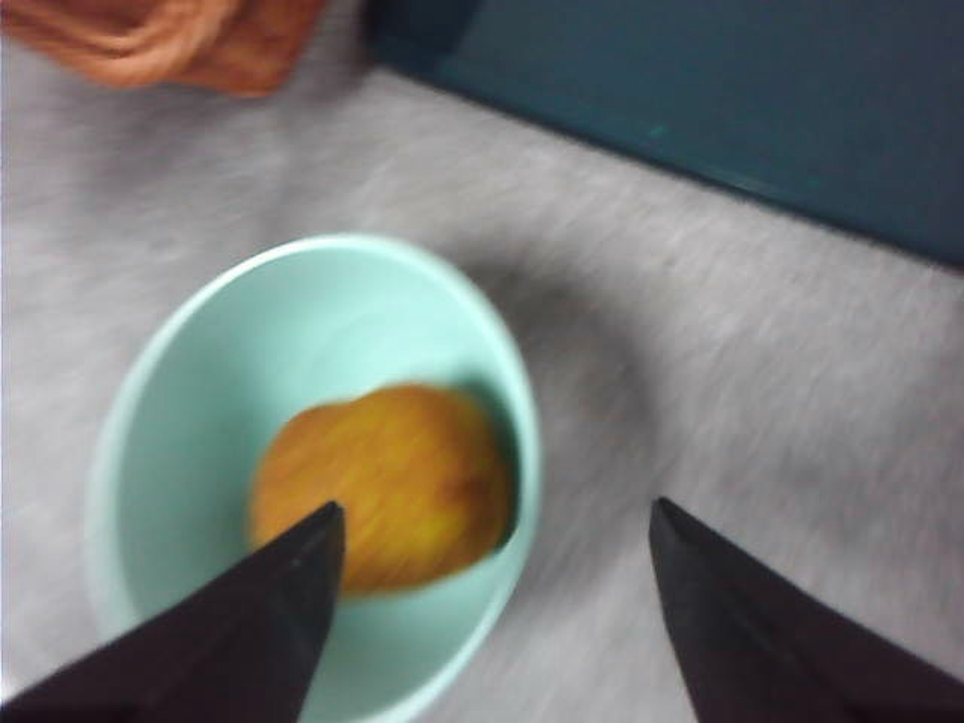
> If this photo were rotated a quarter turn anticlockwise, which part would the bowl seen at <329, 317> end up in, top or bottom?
bottom
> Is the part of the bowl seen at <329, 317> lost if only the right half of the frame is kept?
yes
